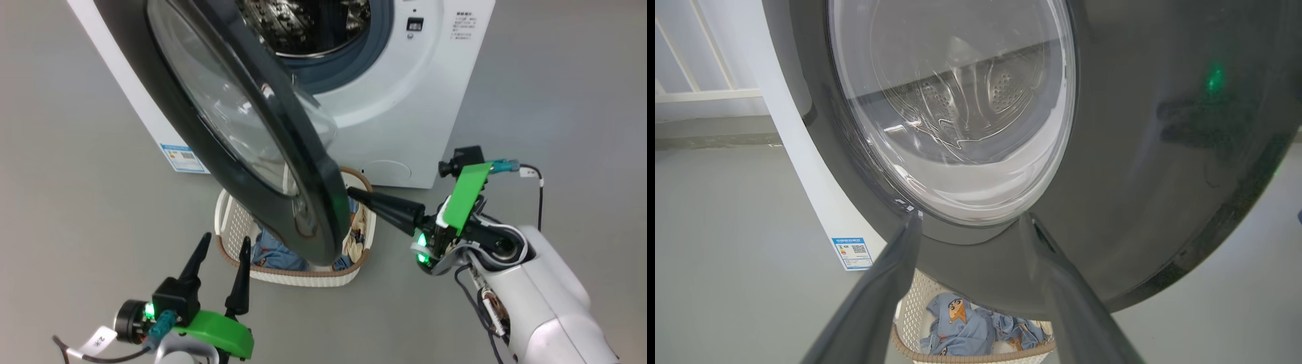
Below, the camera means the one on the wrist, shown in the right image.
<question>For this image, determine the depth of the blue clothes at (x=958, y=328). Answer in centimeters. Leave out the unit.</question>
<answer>44.2</answer>
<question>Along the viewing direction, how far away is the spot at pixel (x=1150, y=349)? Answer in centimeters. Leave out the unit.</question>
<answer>46.2</answer>
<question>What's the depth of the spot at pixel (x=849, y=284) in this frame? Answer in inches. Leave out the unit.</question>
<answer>22.7</answer>
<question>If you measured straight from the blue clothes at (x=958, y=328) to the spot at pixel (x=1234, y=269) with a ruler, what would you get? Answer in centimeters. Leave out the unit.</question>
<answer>70.6</answer>
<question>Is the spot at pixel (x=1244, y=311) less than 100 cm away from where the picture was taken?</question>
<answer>yes</answer>
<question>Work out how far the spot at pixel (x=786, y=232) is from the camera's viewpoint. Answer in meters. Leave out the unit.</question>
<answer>0.711</answer>
